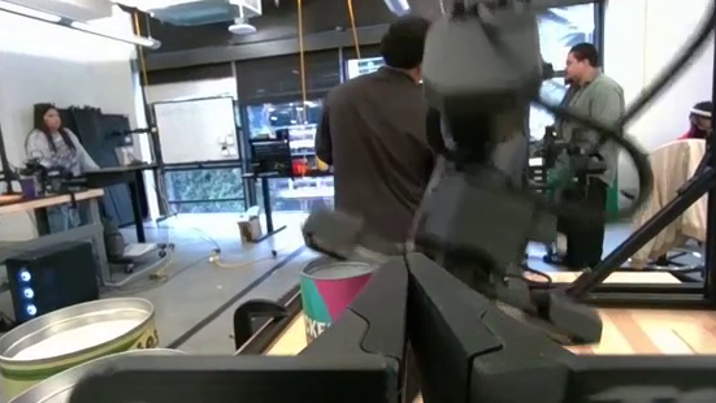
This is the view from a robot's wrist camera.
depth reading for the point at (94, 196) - 3.3 metres.
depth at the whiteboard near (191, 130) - 5.1 metres.
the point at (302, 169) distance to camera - 4.3 metres.
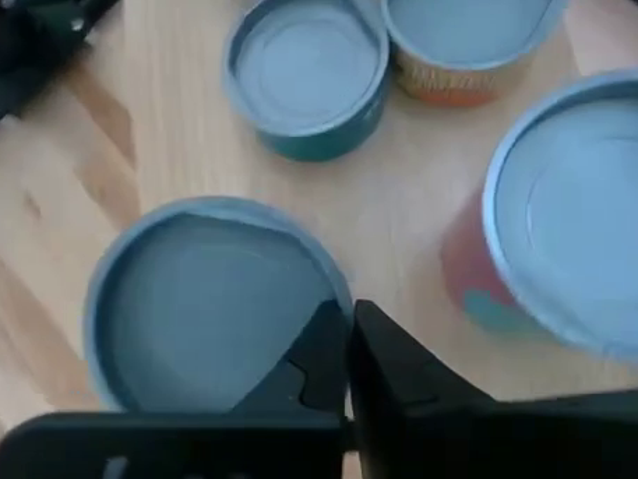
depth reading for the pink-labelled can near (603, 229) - 0.1 metres.
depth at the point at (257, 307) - 0.1 metres.
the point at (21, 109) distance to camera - 0.4 metres.
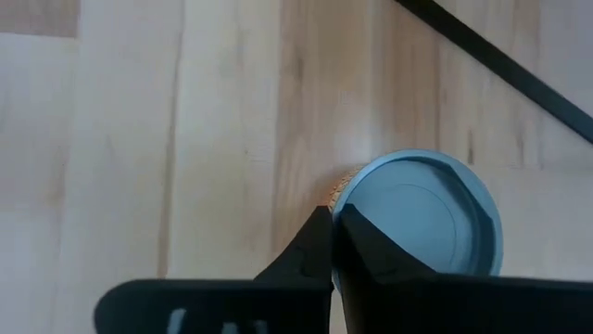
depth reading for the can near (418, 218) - 0.1 metres.
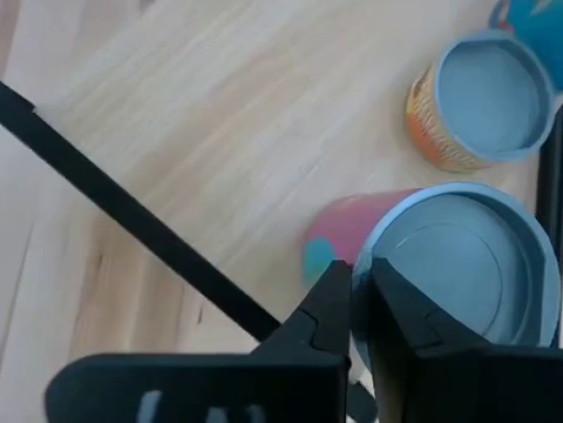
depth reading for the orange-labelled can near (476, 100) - 0.2 metres.
